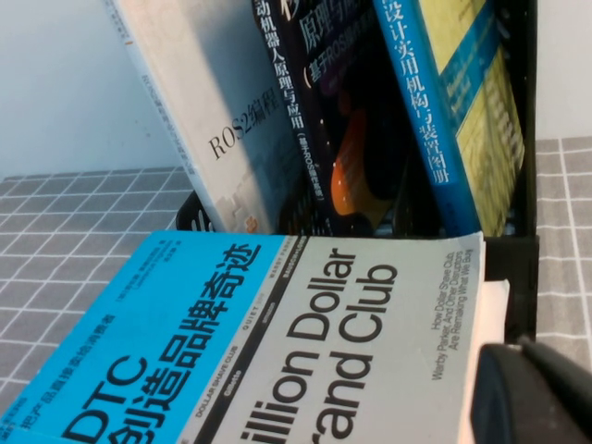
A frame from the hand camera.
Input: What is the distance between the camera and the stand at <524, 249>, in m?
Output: 0.327 meters.
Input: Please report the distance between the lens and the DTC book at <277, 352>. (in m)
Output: 0.296 meters.
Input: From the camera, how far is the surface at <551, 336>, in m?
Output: 0.381 meters.
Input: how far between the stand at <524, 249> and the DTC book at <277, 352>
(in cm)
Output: 15.5 centimeters.
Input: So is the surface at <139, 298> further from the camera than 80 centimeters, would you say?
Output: No.
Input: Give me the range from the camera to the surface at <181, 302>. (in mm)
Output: 341 millimeters.
